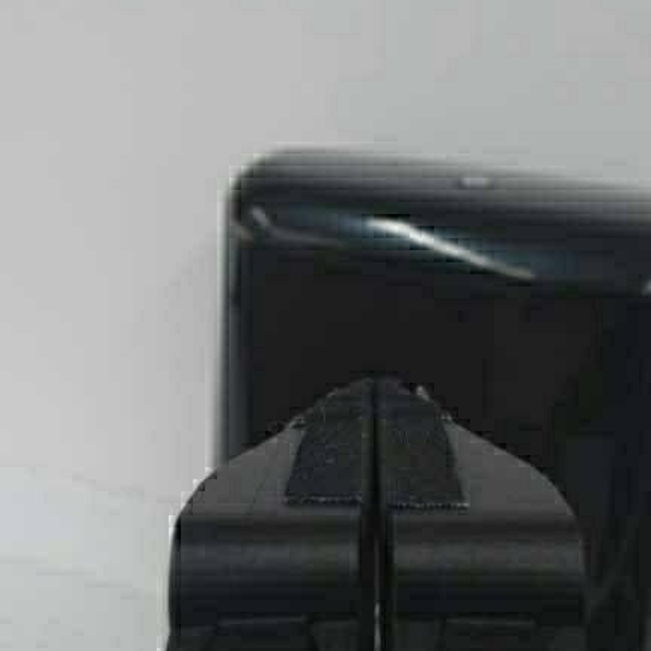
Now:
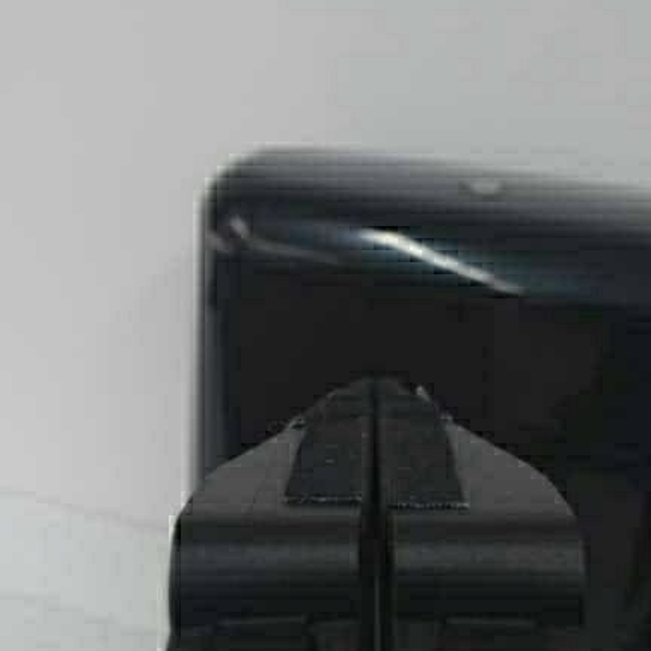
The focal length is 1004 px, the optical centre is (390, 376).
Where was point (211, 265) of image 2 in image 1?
[235, 253]
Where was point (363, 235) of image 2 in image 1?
[373, 224]
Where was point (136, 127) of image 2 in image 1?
[161, 134]
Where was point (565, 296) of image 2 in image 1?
[547, 275]
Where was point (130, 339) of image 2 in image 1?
[154, 328]
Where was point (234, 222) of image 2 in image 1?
[256, 211]
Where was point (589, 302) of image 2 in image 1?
[568, 280]
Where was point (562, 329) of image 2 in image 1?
[545, 304]
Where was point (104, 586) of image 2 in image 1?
[129, 558]
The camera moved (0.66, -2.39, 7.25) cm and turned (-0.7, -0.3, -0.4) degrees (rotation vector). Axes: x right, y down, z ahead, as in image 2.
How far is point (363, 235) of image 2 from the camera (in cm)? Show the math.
In image 1: (373, 224)
Lens distortion: small
With the camera's turn undone = (373, 224) rotated by (0.7, 0.3, 0.4) degrees = (379, 211)
Shift in y = 211 - 235 = -24 px
Pixels from centre = 211 - 376 = -165 px
Depth = (focal length * move down - pixels from centre * move ahead) / shift = (1004 * (-2.39) - (-165) * 7.25) / (-24) = (-2399.56 - (-1196.25)) / (-24) = -1203.31 / (-24) = 50.1 cm
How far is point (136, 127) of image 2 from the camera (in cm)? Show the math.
In image 1: (161, 134)
Lens distortion: small
With the camera's turn undone = (161, 134) rotated by (0.7, 0.3, 0.4) degrees = (168, 120)
Shift in x = 168 - 136 = 32 px
Pixels from centre = 168 - 390 = -222 px
Depth = (focal length * move right - pixels from centre * move ahead) / shift = (1004 * 0.66 - (-222) * 7.25) / 32 = (662.64 - (-1609.5)) / 32 = 2272.14 / 32 = 71.0 cm
